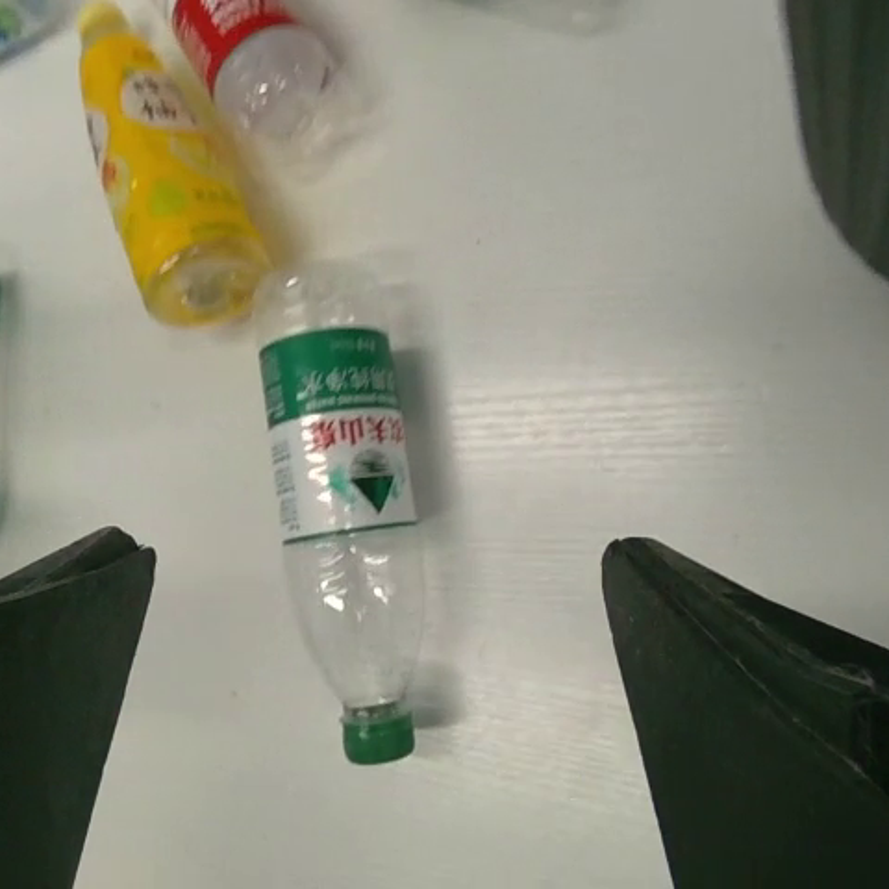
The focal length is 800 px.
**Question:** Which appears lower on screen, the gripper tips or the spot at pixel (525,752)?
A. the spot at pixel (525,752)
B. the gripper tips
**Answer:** A.

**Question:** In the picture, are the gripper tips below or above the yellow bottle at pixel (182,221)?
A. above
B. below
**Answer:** B.

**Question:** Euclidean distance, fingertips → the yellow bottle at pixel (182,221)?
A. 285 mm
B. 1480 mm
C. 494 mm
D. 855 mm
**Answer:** A.

